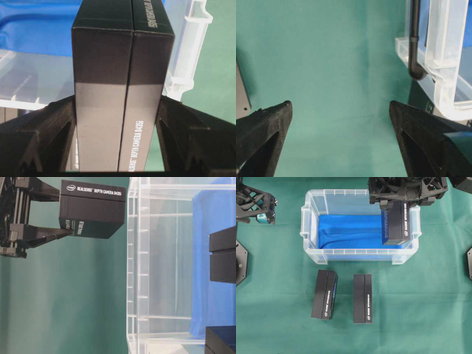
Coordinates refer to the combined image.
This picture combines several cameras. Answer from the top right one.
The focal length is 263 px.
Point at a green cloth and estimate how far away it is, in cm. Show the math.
Pixel: (333, 82)
Edges: (248, 93), (409, 93)
Apparent size = 409 − 248 = 161 px
Physical size ≈ 25.3 cm
Depth = focal length × physical size / apparent size = 263 × 25.3 / 161 = 41.3 cm
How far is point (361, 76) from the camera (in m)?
0.404
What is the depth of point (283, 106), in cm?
16.0
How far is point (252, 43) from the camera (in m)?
0.364
